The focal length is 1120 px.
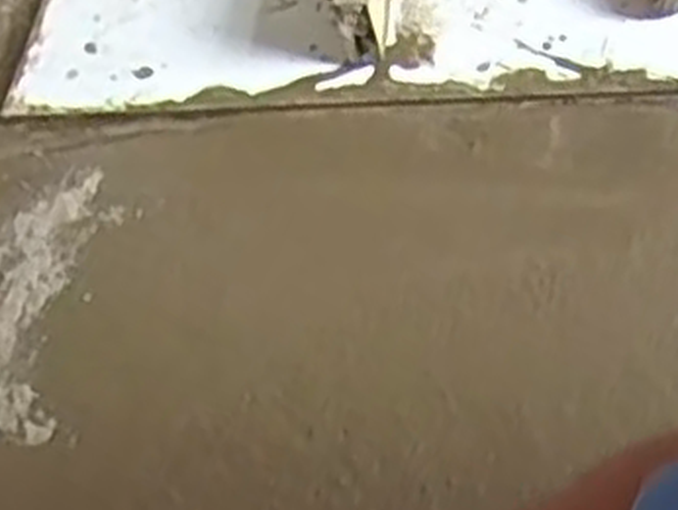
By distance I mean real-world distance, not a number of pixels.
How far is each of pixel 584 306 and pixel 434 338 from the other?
0.076 meters

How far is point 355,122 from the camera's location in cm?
64.8

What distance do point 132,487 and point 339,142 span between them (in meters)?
0.212

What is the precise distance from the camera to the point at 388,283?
586mm

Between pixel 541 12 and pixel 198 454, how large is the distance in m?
0.317

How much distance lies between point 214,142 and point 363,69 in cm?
9.5

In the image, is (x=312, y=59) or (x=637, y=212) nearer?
(x=637, y=212)

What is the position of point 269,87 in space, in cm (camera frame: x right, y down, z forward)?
(-4.0, -9.9, 67.2)

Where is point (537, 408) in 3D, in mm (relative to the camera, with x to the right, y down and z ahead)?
(94, 73, 527)

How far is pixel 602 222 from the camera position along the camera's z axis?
22.59 inches

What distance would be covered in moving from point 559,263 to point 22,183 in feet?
1.032

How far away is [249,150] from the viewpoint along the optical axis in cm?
64.7

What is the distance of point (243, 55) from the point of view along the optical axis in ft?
2.274

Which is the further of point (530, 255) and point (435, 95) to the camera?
point (435, 95)

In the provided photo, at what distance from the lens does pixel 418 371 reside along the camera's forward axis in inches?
21.84

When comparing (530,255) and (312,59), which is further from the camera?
(312,59)

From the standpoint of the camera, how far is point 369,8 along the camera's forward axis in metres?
0.635

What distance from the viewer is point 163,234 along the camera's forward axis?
63.7 cm

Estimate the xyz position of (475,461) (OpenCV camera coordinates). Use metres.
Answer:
(0.063, 0.096, 0.524)

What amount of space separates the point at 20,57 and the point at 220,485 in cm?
32.4

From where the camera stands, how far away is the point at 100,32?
0.723m
